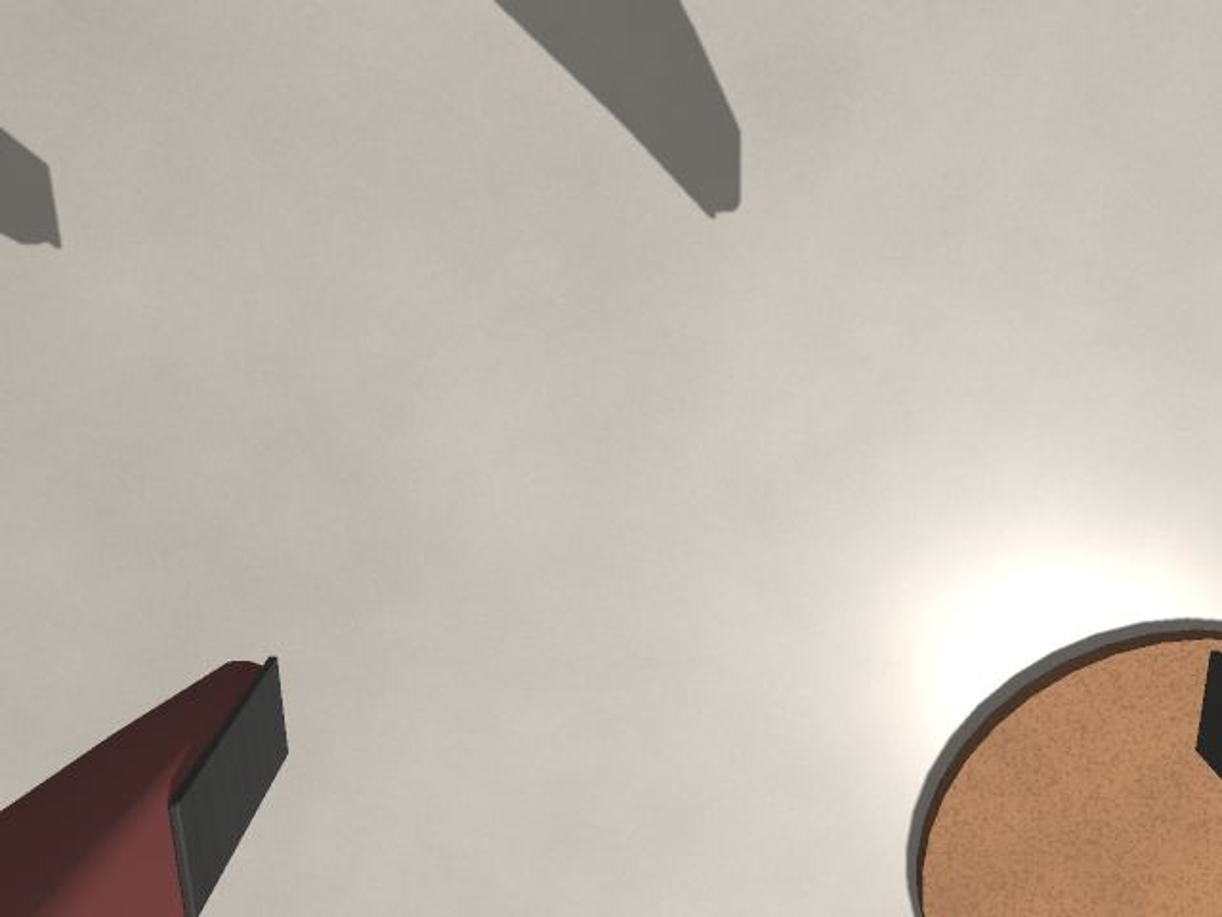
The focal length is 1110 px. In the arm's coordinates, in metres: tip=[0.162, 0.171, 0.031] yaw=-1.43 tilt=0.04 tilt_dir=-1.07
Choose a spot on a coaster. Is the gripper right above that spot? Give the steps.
Coaster: at (1083, 795)
Going straight down, the gripper lands at: (681, 488)
Offset right in the image ≈ 0.073 m
Offset up in the image ≈ -0.059 m
Image right, in the arm's axes = (cos(yaw), sin(yaw)) = (cos(-1.43), sin(-1.43)) = (0.140, -0.990)
Image up, in the arm's axes = (-sin(yaw), cos(yaw)) = (0.990, 0.140)
Move = offset right · image right + offset up · image up = 0.073 · (0.140, -0.990) + (-0.059) · (0.990, 0.140) = (-0.048, -0.081) m
Target = tip + move = (0.162, 0.171) + (-0.048, -0.081) = (0.114, 0.090) m
Length of the move = √((-0.048)² + (-0.081)²) = 0.094 m
Lined up (within 0.02 m)? 0.094 ≥ 0.02, so no
